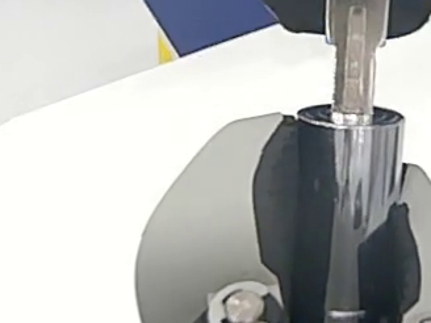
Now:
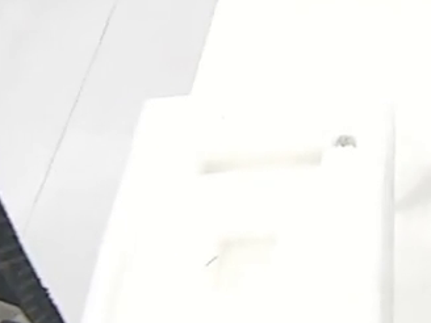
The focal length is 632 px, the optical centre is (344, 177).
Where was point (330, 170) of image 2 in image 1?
out of view
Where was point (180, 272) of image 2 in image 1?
out of view
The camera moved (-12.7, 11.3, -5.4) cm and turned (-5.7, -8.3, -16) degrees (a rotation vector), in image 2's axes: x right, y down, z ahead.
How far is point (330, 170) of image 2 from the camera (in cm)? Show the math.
Match in image 1: out of view, so can't triangulate
Depth by eye ≈ 44.8 cm
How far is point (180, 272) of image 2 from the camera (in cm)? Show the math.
Match in image 1: out of view, so can't triangulate
Depth by eye ≈ 43.1 cm
